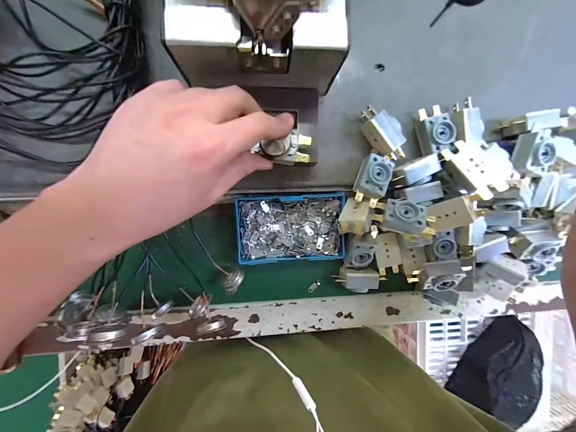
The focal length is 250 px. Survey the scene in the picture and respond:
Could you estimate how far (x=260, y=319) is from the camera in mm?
290

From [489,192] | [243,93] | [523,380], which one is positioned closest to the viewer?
[243,93]

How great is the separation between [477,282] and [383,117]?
0.737ft

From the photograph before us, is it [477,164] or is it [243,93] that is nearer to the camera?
[243,93]

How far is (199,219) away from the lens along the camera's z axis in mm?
275

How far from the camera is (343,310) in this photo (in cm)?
30.0

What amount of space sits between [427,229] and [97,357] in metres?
0.84

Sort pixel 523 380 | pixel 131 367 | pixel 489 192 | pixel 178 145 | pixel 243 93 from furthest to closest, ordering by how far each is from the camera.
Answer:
pixel 131 367, pixel 523 380, pixel 489 192, pixel 243 93, pixel 178 145

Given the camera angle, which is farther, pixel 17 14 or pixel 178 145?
pixel 17 14

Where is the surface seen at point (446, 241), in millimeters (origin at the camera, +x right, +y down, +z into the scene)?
(166, 27, 264)

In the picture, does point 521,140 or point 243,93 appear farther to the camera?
point 521,140

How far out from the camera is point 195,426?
0.23 m

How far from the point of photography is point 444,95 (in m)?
0.27

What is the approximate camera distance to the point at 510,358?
49.1cm

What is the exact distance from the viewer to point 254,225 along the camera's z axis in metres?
0.28

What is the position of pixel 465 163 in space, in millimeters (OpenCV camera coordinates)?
(164, -49, 233)

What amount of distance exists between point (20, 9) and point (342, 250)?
0.39m

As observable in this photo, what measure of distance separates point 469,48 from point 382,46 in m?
0.10

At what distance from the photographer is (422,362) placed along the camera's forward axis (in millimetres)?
536

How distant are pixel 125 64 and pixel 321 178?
0.671 ft

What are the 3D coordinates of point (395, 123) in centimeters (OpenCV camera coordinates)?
(10.1, -8.8, 23.9)

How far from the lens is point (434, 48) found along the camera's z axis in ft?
0.87

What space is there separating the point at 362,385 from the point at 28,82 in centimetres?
43.1
